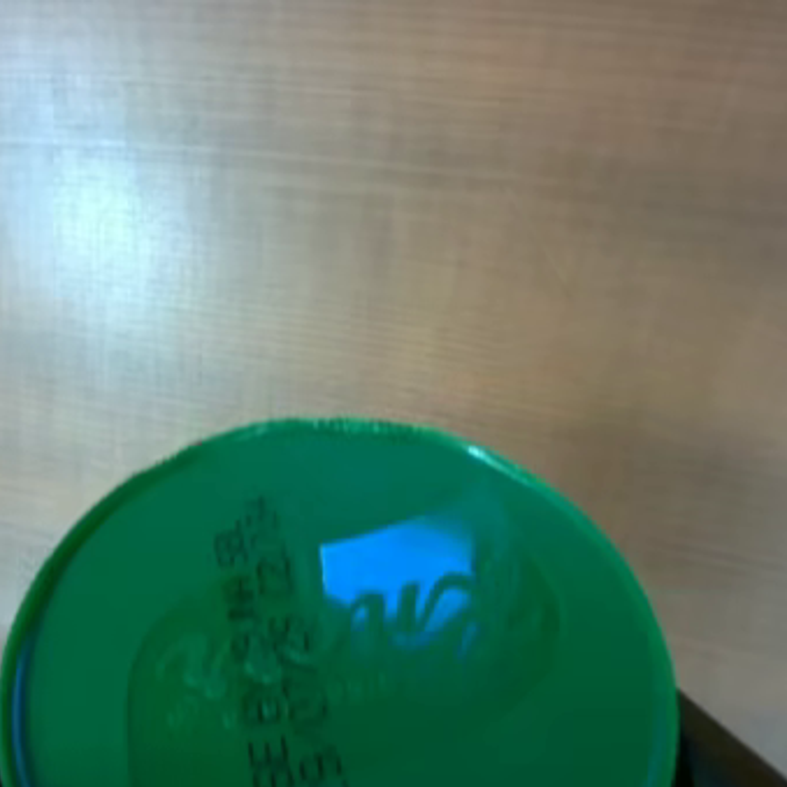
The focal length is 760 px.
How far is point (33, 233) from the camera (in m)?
0.211
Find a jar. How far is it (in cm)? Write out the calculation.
Position in the image: (340, 627)
Edges: (15, 626), (658, 626)
Span in pixels = 658 - 15 = 643 px
Real span: about 5.7 cm
Depth = focal length * real span / span in pixels = 760 * 5.7 / 643 = 6.7 cm
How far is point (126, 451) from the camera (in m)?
0.212
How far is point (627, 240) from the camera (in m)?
0.177
